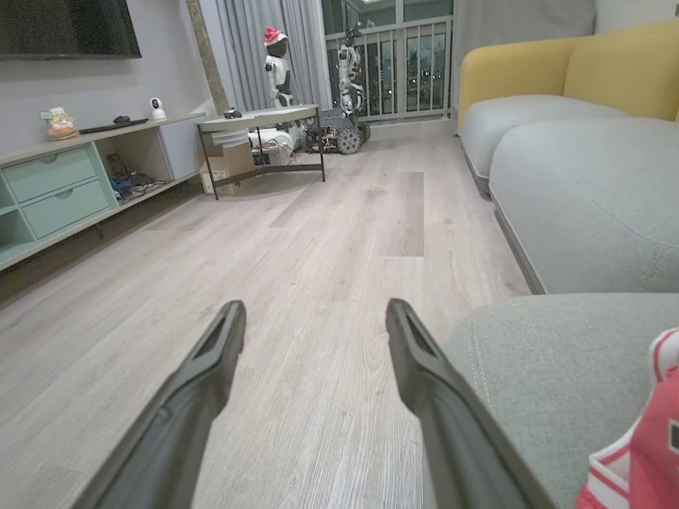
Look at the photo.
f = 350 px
Operator: Guess how far the sofa seat near (539,360) is from the lens.
A) 1.1 feet
B) 1.6 feet
Robot: A
Operator: Find the distance between the spot at (390,116) and the camera.
A) 6.4 feet
B) 12.1 feet
C) 22.9 feet
D) 3.4 feet
Robot: B
Operator: Tell me the distance between the camera and the spot at (346,454).
A) 4.4 feet
B) 2.1 feet
C) 1.0 feet
Robot: B
Operator: What's the depth of the spot at (82,131) in this frame?
A) 5.9 feet
B) 15.6 feet
C) 9.6 feet
Robot: A
Operator: The spot at (327,464) is how far from the camera?
A) 1.0 feet
B) 2.0 feet
Robot: B
Operator: What depth would a depth sensor at the camera report for the spot at (213,28)?
A) 9.3 feet
B) 6.2 feet
Robot: A
